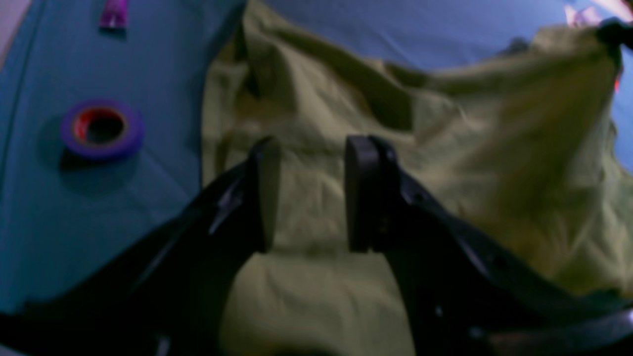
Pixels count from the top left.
In this image, is the spot at pixel (284, 340) over 40cm away from the camera?
A: Yes
B: No
B

In this image, is the spot at pixel (263, 132) over 20cm away from the camera?
A: Yes
B: No
A

In this image, is the spot at pixel (185, 164) over 41cm away from the camera?
A: Yes
B: No
B

In this image, is the spot at pixel (66, 288) over 9cm away from the camera?
A: Yes
B: No
A

In this image, is the spot at pixel (433, 107) over 10cm away from the camera?
A: No
B: Yes
B

In this image, is the spot at pixel (72, 79) over 50cm away from the camera?
A: Yes
B: No
B

